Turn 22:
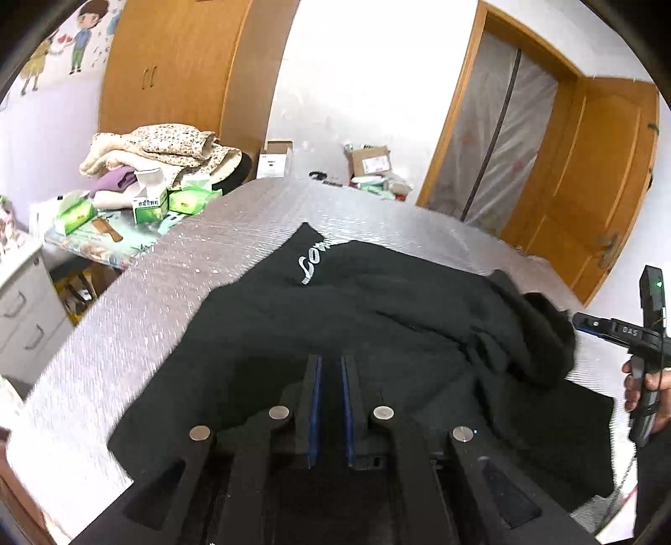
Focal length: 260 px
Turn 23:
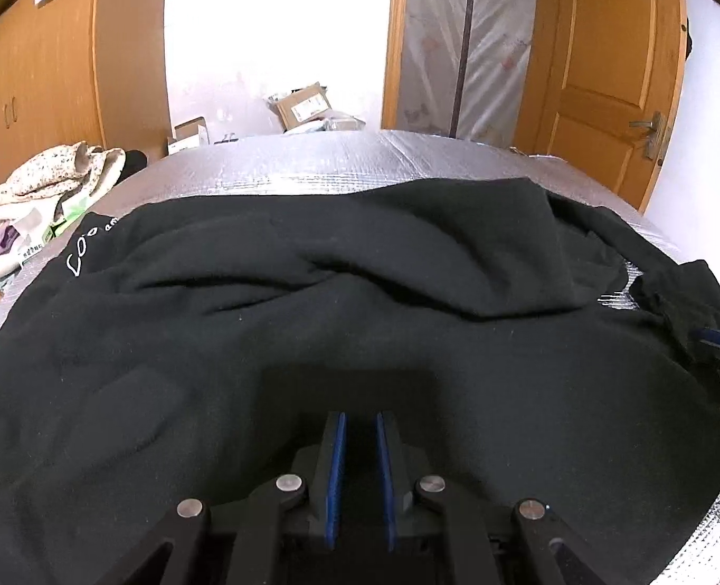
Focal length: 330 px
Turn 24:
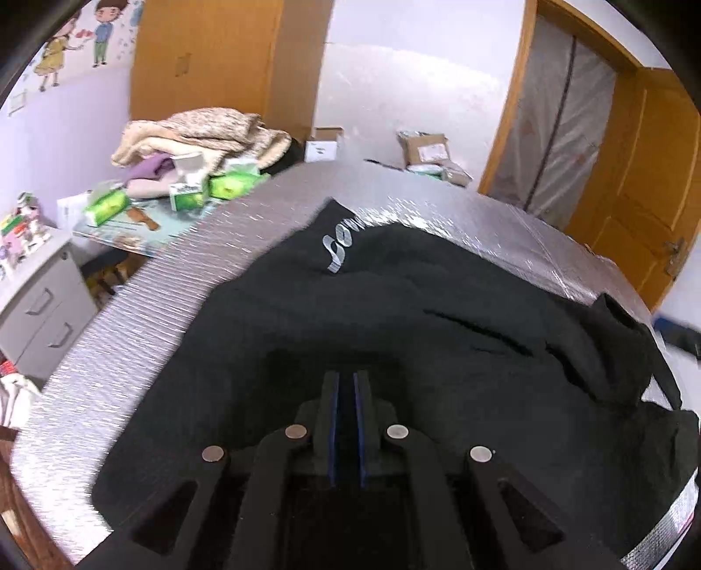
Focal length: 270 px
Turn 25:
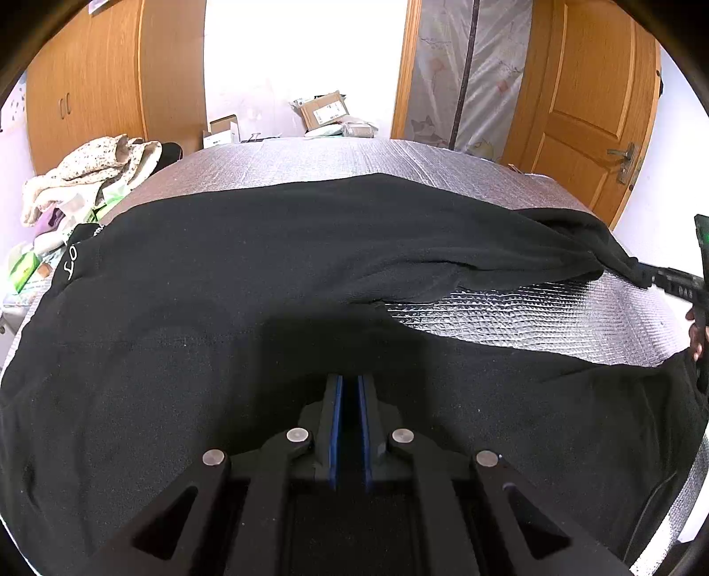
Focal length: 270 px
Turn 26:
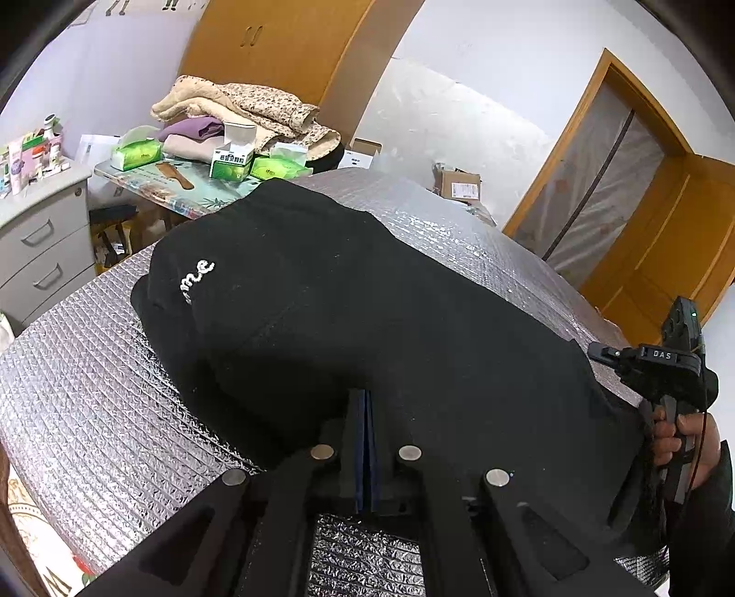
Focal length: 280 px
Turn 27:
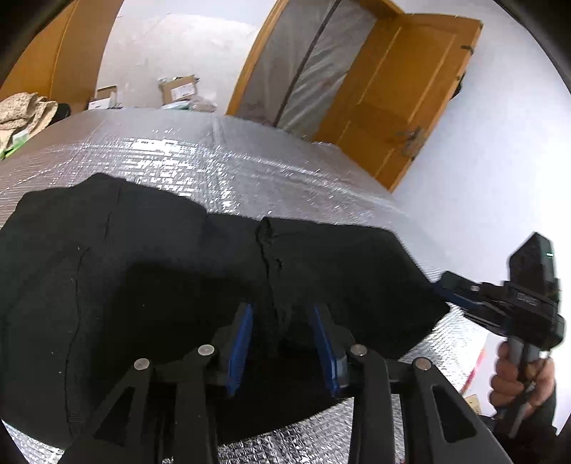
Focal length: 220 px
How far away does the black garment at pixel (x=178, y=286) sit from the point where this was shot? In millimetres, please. about 117 mm
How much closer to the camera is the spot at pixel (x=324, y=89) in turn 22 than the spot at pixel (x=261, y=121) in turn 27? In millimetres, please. 488 mm
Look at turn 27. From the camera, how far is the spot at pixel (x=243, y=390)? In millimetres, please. about 103 mm
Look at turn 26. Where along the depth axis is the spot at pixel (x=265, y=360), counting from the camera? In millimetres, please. about 122 mm
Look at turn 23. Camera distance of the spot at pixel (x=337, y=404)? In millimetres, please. about 118 mm
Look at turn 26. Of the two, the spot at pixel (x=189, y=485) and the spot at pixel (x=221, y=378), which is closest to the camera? the spot at pixel (x=189, y=485)
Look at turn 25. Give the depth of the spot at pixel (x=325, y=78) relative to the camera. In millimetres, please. about 919 mm
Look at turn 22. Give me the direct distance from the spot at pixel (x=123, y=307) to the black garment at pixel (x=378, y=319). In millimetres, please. about 238 mm
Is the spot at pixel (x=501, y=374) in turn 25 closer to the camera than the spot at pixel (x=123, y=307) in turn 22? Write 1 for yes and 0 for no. 1
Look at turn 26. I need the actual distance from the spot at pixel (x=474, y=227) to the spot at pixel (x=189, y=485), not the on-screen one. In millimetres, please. about 549 mm
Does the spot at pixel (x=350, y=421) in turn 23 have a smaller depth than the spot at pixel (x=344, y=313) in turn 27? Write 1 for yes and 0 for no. 1
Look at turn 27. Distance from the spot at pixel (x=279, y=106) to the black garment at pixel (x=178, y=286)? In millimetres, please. about 1785 mm
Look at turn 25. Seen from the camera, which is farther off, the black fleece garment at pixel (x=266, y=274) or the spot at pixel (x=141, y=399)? the black fleece garment at pixel (x=266, y=274)
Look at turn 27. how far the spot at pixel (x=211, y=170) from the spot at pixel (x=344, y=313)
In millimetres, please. about 230 mm
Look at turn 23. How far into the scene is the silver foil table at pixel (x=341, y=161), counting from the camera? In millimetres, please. about 381 mm
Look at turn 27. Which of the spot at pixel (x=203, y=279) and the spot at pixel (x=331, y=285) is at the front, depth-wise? the spot at pixel (x=203, y=279)
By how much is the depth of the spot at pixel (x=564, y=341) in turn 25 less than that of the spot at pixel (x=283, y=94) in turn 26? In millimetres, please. 398 mm
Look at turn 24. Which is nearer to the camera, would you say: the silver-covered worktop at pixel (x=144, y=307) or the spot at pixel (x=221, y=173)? the silver-covered worktop at pixel (x=144, y=307)
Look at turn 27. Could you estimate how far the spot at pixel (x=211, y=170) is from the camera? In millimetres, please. about 260 mm
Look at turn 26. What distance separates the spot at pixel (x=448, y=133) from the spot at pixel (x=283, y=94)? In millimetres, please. about 929 mm
